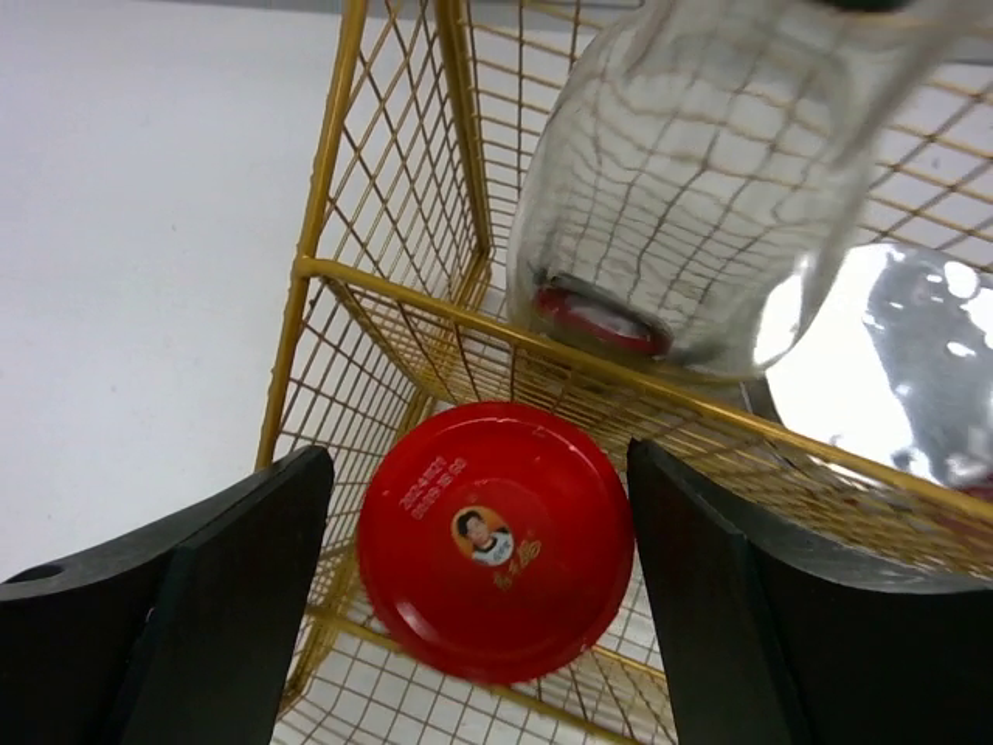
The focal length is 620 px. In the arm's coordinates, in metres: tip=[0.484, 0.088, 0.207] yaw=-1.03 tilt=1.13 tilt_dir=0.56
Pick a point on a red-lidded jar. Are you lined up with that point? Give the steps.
Red-lidded jar: pixel (497, 536)
Where the gripper would land if it went straight down: (478, 456)
Error right in the image ≈ 0.005 m
Error up in the image ≈ -0.019 m
Image right, in the arm's axes = (cos(yaw), sin(yaw)) = (cos(-1.03), sin(-1.03)) = (0.515, -0.857)
Image up, in the arm's axes = (-sin(yaw), cos(yaw)) = (0.857, 0.515)
Move = error right × image right + error up × image up = 0.005 × (0.515, -0.857) + (-0.019) × (0.857, 0.515) = (-0.014, -0.014) m
Goal = tip + move = (0.484, 0.088) + (-0.014, -0.014) = (0.470, 0.074) m
Length of the move = √((-0.014)² + (-0.014)²) = 0.01980 m
Lined up (within 0.02 m)? 0.01980 < 0.02, so yes
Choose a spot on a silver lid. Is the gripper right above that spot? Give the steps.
Silver lid: pixel (900, 373)
Where the gripper would land if it went straight down: (478, 456)
Error right in the image ≈ 0.093 m
Error up in the image ≈ 0.014 m
Image right, in the arm's axes = (cos(yaw), sin(yaw)) = (cos(-1.03), sin(-1.03)) = (0.515, -0.857)
Image up, in the arm's axes = (-sin(yaw), cos(yaw)) = (0.857, 0.515)
Move = error right × image right + error up × image up = 0.093 × (0.515, -0.857) + 0.014 × (0.857, 0.515) = (0.060, -0.072) m
Goal = tip + move = (0.484, 0.088) + (0.060, -0.072) = (0.544, 0.016) m
Length of the move = √(0.060² + (-0.072)²) = 0.094 m
Lined up (within 0.02 m)? 0.094 ≥ 0.02, so no
